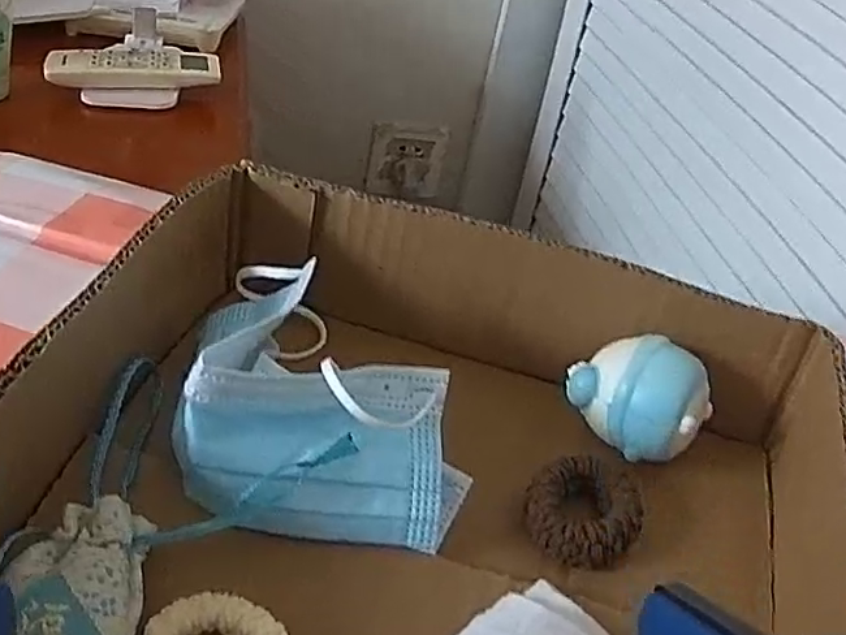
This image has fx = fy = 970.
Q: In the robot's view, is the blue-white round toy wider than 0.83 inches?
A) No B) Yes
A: B) Yes
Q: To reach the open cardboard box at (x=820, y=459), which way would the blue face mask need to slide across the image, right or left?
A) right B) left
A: A) right
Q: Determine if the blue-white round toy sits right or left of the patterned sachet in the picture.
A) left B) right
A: B) right
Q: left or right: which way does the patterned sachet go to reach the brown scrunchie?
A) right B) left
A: A) right
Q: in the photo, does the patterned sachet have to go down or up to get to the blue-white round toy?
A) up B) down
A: A) up
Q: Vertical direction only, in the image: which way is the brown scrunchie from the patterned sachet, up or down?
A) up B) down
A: A) up
